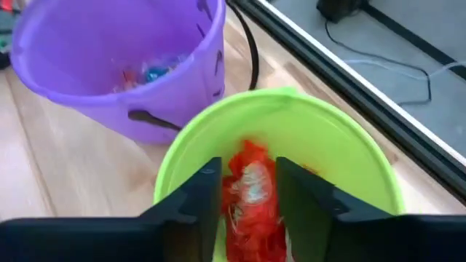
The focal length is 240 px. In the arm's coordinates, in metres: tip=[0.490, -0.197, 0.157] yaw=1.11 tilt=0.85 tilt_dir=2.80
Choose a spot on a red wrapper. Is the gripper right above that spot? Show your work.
Red wrapper: at (250, 181)
Going straight down, the gripper lands at: (260, 205)
Error right in the picture ~ -0.007 m
Error up in the picture ~ 0.019 m
Picture right, in the arm's axes = (cos(yaw), sin(yaw)) = (cos(1.11), sin(1.11)) = (0.445, 0.896)
Picture up, in the arm's axes = (-sin(yaw), cos(yaw)) = (-0.896, 0.445)
Move = error right * picture right + error up * picture up = -0.007 * (0.445, 0.896) + 0.019 * (-0.896, 0.445) = (-0.020, 0.002) m
New position = tip + move = (0.490, -0.197) + (-0.020, 0.002) = (0.470, -0.195) m
Length of the move = sqrt((-0.020)**2 + 0.002**2) = 0.02010 m
Lined up (within 0.02 m)? 0.02010 >= 0.02, so no
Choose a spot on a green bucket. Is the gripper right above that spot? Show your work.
Green bucket: at (292, 145)
Going straight down, the gripper lands at: (260, 205)
Error right in the picture ~ 0.031 m
Error up in the picture ~ 0.054 m
Picture right, in the arm's axes = (cos(yaw), sin(yaw)) = (cos(1.11), sin(1.11)) = (0.445, 0.896)
Picture up, in the arm's axes = (-sin(yaw), cos(yaw)) = (-0.896, 0.445)
Move = error right * picture right + error up * picture up = 0.031 * (0.445, 0.896) + 0.054 * (-0.896, 0.445) = (-0.035, 0.052) m
New position = tip + move = (0.490, -0.197) + (-0.035, 0.052) = (0.455, -0.145) m
Length of the move = sqrt((-0.035)**2 + 0.052**2) = 0.063 m
Lined up (within 0.02 m)? 0.063 >= 0.02, so no
